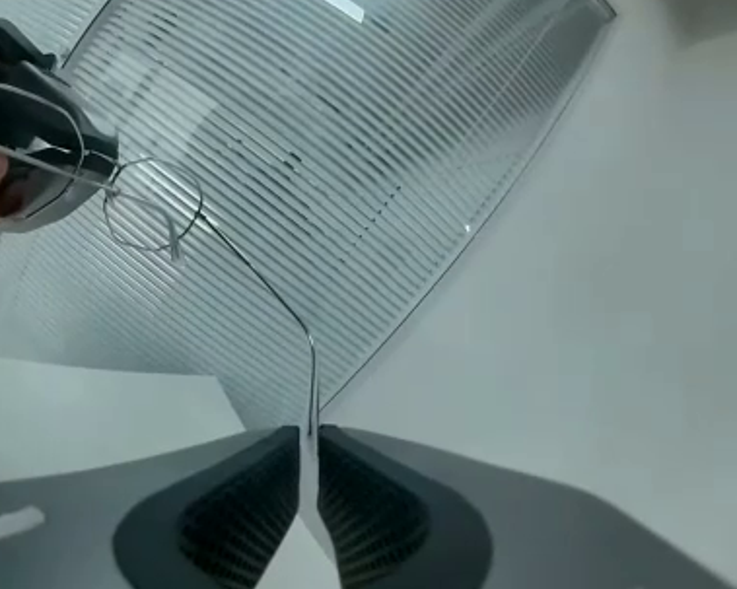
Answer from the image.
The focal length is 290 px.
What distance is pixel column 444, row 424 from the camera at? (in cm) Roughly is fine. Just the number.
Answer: 61
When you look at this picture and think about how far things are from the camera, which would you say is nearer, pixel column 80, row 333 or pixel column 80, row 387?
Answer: pixel column 80, row 387
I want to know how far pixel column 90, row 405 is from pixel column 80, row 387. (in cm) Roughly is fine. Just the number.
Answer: 4
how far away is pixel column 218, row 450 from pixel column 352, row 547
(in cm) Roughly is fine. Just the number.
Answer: 5
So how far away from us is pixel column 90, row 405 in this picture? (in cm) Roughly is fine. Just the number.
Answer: 33
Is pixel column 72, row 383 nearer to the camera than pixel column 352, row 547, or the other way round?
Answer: pixel column 352, row 547
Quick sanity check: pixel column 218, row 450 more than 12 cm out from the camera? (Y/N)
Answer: N
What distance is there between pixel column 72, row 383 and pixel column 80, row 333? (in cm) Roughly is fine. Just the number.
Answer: 30
